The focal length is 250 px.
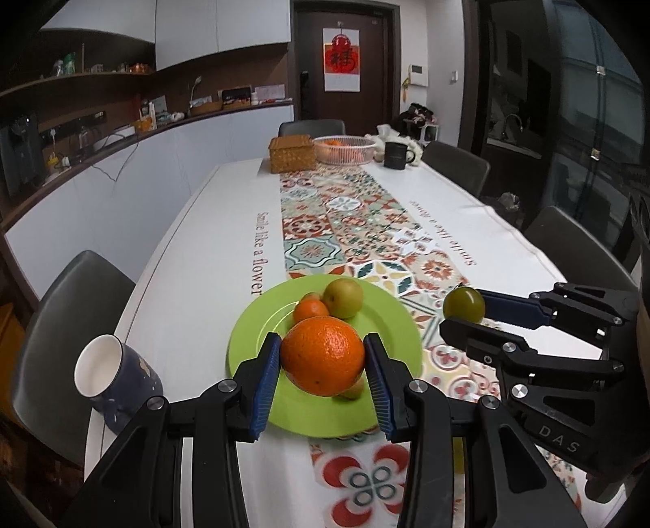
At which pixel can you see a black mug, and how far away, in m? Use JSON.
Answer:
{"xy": [396, 155], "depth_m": 0.782}

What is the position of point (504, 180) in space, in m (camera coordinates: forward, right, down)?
(1.715, 1.665, -0.873)

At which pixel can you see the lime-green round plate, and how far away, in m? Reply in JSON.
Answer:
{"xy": [390, 321], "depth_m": 0.293}

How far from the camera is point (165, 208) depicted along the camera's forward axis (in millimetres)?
1265

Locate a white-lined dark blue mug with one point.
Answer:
(115, 381)

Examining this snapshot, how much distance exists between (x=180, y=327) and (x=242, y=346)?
0.383ft

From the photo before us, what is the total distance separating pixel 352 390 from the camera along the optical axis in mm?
218

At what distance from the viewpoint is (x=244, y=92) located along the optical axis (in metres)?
1.493

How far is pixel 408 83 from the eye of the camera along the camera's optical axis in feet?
5.360

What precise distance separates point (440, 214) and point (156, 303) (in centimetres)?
62.5

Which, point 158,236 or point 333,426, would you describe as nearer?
point 333,426

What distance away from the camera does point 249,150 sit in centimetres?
164.3

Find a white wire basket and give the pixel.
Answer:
(345, 150)

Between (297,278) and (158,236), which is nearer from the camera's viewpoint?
(297,278)

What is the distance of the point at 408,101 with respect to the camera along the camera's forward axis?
1760mm

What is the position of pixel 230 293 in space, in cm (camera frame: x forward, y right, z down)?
(35.9, -13.8, 2.5)

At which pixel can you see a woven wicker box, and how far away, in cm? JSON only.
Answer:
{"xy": [292, 154], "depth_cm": 75.4}

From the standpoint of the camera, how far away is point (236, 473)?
0.047 meters

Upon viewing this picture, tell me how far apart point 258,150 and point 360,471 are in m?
1.929

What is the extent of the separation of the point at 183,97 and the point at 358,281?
2.186 meters

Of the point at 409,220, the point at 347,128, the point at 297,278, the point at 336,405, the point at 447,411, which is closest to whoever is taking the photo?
the point at 447,411

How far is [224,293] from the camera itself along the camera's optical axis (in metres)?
0.359
